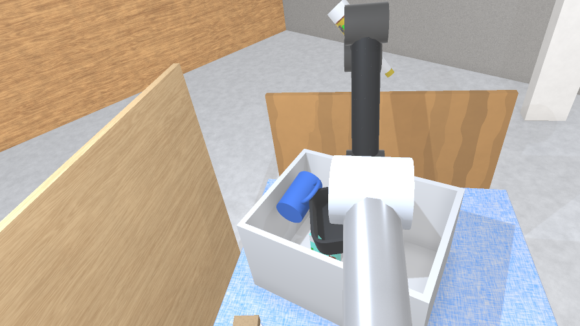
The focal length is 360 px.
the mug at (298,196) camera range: 32.2 in
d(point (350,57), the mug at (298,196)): 16.2 in
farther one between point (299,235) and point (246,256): point (299,235)
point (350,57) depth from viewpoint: 37.5 in
